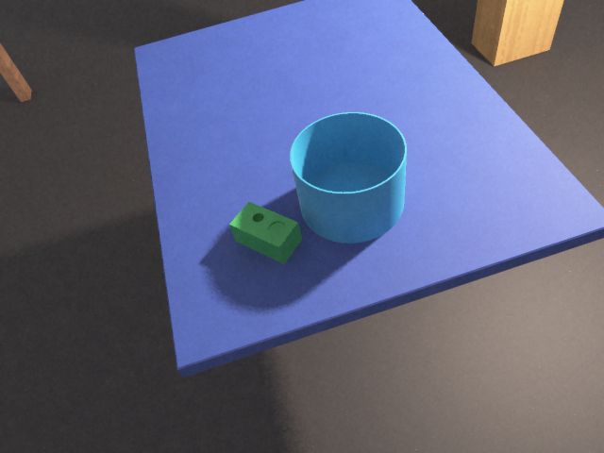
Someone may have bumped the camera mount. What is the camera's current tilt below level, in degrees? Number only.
51

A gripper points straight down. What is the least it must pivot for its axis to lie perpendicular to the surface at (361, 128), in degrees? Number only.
90

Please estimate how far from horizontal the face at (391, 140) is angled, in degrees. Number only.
90

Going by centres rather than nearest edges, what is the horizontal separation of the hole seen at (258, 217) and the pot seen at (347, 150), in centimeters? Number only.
14.7

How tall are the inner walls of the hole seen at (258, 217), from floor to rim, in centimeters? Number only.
1.1

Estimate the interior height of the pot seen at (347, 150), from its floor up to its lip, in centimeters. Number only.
10.2

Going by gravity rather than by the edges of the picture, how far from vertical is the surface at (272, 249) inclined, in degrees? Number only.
1

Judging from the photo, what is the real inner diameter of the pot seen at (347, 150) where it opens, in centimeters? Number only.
15.7

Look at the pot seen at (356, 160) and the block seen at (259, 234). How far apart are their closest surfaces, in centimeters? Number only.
2.2

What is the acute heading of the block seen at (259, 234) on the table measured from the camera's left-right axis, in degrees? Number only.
32

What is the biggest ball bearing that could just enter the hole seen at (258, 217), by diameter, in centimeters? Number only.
1.7

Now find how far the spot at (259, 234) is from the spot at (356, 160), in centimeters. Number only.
22.0

